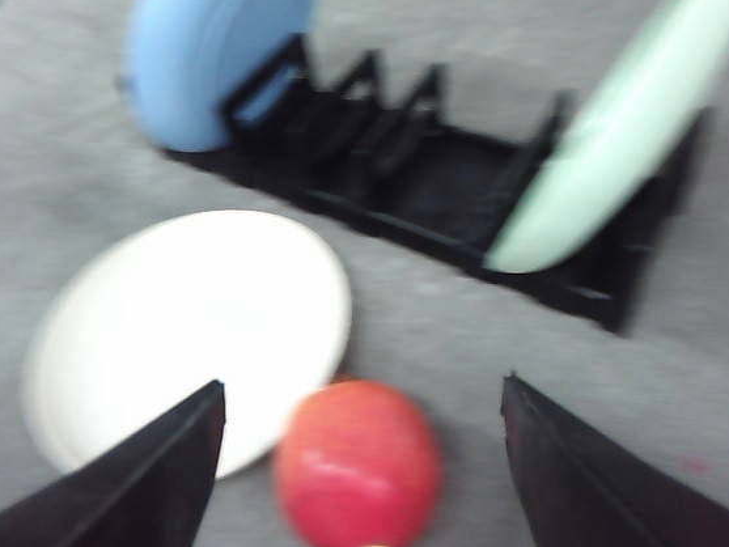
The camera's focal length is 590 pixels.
### How far does the camera sit from point (x=711, y=517)?
(1) 16.2 centimetres
(2) 7.6 centimetres
2

### Now find how far point (x=111, y=514) is from the white plate @ (x=179, y=338).
(1) 18.4 centimetres
(2) 33.4 centimetres
2

### Need depth of the white plate @ (x=179, y=338) from the camera.
(1) 70.8 centimetres
(2) 40.0 centimetres
(3) 22.6 centimetres
2

### How far does the pomegranate @ (x=359, y=467) lie from the point of view of this shot?
(1) 51.0 centimetres
(2) 12.7 centimetres
(3) 25.4 centimetres
(4) 102.4 centimetres
3

